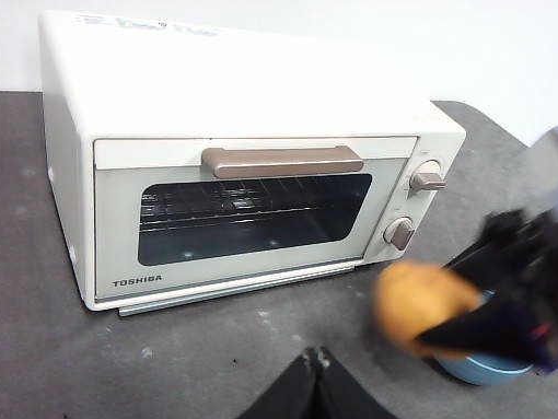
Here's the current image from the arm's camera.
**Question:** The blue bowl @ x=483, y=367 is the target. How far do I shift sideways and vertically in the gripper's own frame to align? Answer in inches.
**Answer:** You'd move 6.3 inches right and 7.5 inches down.

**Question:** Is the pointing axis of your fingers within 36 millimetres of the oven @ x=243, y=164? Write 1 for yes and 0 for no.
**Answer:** 0

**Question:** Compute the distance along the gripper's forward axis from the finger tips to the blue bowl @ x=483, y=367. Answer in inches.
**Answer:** Around 12.2 inches forward.

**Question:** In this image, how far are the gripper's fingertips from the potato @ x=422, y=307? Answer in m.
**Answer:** Looks like 0.275 metres.

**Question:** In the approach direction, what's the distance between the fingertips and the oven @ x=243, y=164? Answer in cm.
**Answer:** Close to 26.2 centimetres.

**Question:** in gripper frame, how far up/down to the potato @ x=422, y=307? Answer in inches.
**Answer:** You'd move 3.8 inches down.

